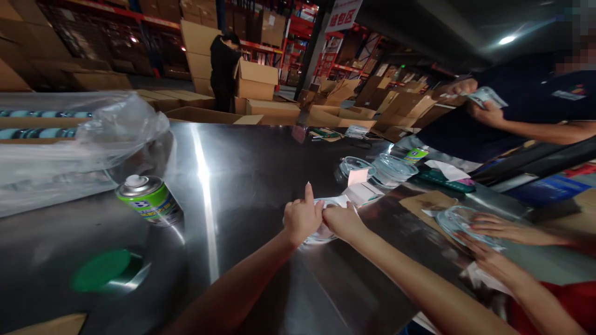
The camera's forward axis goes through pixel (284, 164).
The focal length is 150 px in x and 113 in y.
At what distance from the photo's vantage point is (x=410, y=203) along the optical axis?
0.57m

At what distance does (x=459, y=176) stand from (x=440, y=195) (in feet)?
0.60

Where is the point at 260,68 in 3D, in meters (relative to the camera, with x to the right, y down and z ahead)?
(-0.271, -1.467, 1.684)

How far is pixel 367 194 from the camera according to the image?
481mm

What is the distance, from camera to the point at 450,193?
767mm

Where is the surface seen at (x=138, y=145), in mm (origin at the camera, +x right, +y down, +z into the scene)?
(-408, -72, 412)

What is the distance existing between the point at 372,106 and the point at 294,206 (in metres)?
6.59

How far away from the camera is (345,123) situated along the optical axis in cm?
154.5

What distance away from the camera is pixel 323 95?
3875 millimetres

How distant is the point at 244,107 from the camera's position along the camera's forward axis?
6.974ft

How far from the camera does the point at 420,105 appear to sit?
2.77 metres

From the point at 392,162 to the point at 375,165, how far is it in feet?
0.24

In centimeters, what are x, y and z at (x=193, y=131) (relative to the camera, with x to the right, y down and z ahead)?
(-215.8, -103.5, 350.6)

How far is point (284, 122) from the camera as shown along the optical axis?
76.07 inches

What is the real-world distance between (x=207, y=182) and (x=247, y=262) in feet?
11.68

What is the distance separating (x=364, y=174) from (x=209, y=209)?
409.9 cm

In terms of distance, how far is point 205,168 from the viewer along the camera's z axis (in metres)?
3.30

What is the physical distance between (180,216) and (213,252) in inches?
230.38
